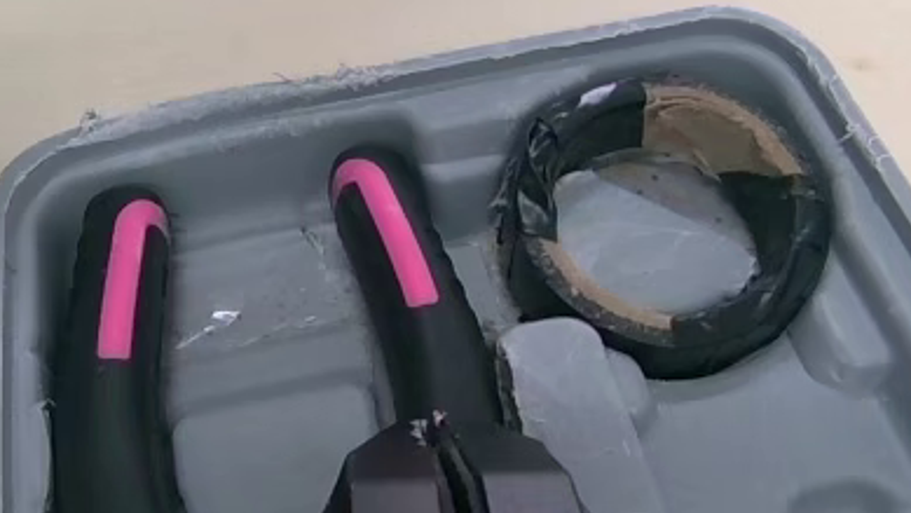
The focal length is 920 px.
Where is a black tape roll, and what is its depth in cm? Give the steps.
Pixel: (659, 233)
Opposite edges: (513, 152), (808, 294)
Span in pixels = √((808 − 513)² + (294 − 152)²) = 327 px
Real span ≈ 4.4 cm
Distance from the camera = focal length × real span ÷ span in pixels = 920 × 4.4 ÷ 327 = 12.4 cm
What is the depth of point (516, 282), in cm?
12.7
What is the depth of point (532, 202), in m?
0.13
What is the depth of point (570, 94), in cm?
13.2
